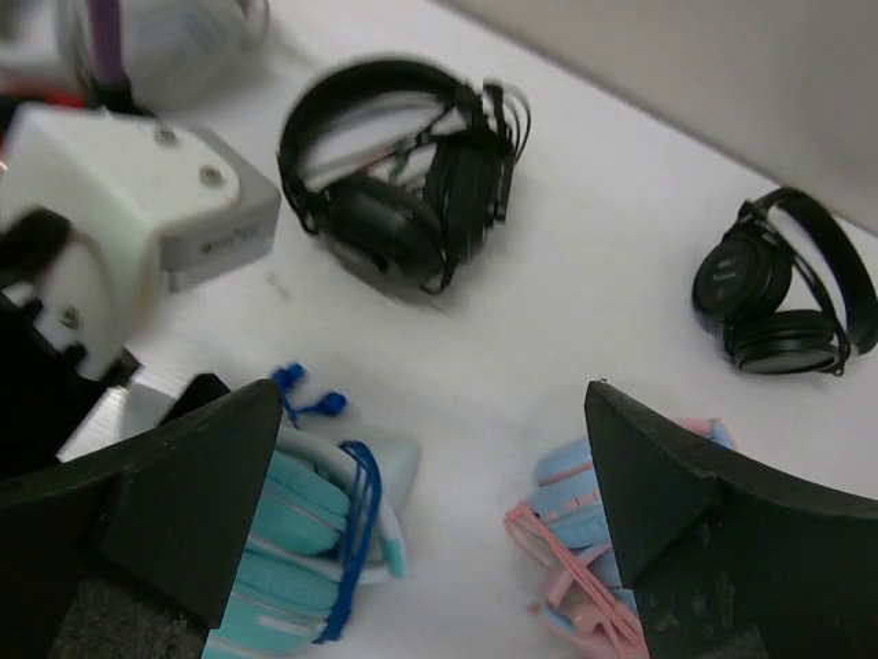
the red-and-black headphones at column 419, row 234 how wide
I'd put it at 16.8 centimeters.
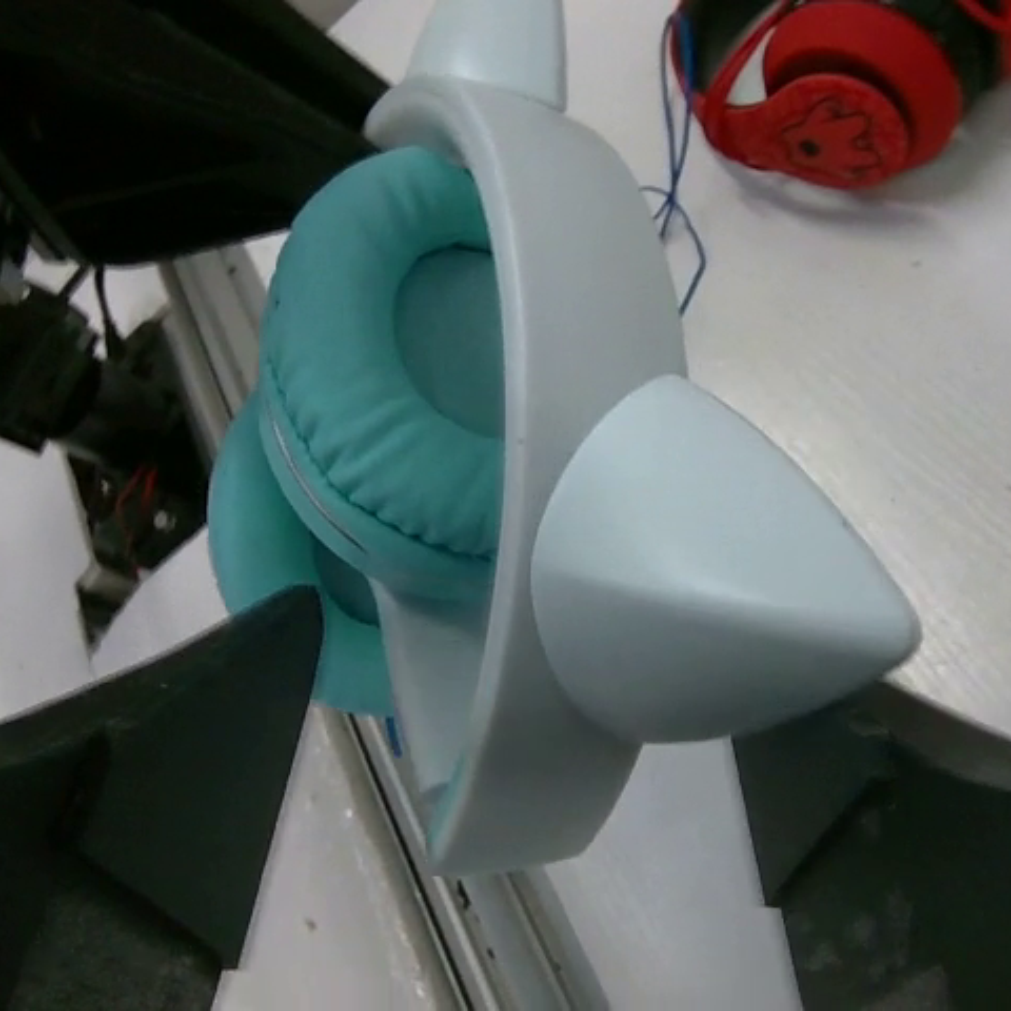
the white pointed ear at column 712, row 601 how wide
I'd put it at 3.9 centimeters.
